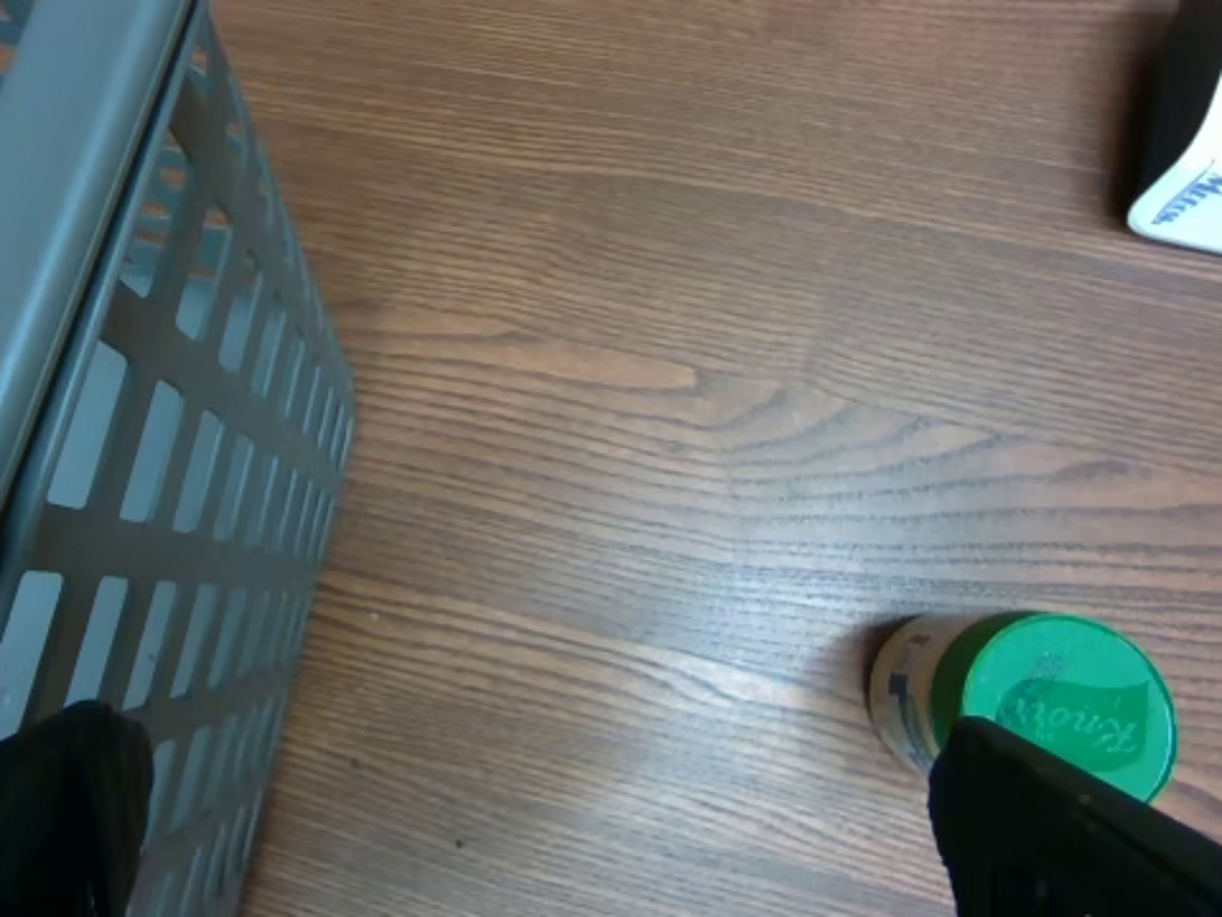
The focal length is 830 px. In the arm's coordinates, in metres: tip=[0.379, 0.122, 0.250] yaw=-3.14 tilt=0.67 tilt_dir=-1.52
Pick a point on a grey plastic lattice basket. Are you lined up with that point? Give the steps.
Grey plastic lattice basket: at (31, 403)
Spot straight below the gripper: (546, 672)
Error right in the picture ~ -0.050 m
Error up in the picture ~ 0.035 m
Picture right, in the arm's axes = (cos(yaw), sin(yaw)) = (cos(-3.14), sin(-3.14)) = (-1.000, -0.002)
Picture up, in the arm's axes = (-sin(yaw), cos(yaw)) = (0.002, -1.000)
Move = error right * picture right + error up * picture up = -0.050 * (-1.000, -0.002) + 0.035 * (0.002, -1.000) = (0.050, -0.035) m
Goal = tip + move = (0.379, 0.122) + (0.050, -0.035) = (0.429, 0.087) m
Length of the move = sqrt(0.050**2 + (-0.035)**2) = 0.061 m
Lined up (within 0.02 m)? 0.061 >= 0.02, so no
